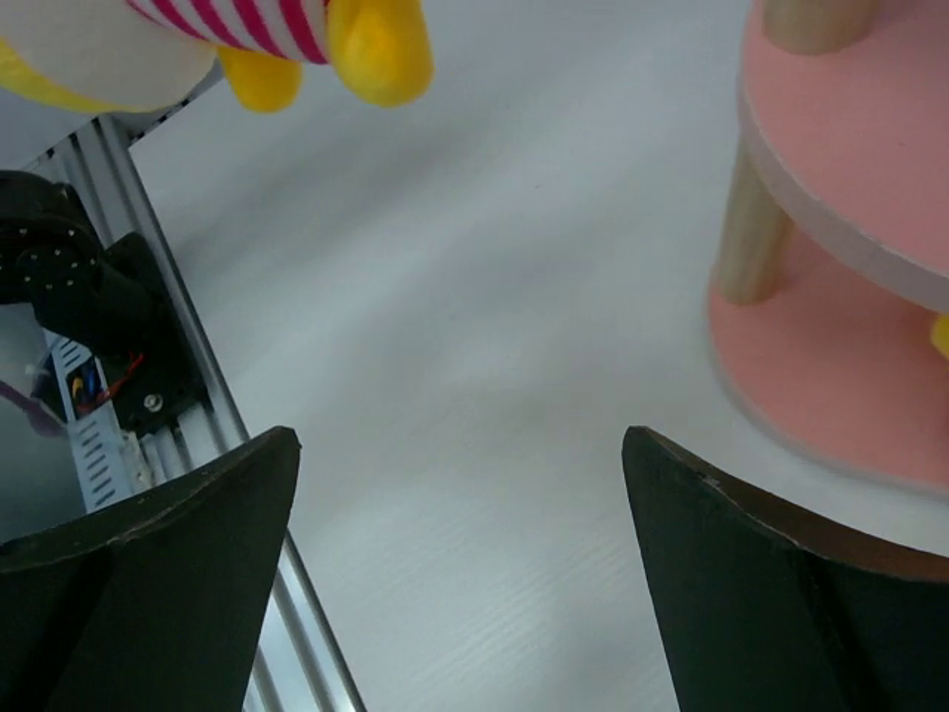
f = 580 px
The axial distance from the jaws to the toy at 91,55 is 107 mm.
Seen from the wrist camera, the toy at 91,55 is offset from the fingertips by 115 mm left.
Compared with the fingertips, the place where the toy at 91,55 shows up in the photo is higher.
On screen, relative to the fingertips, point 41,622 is lower.
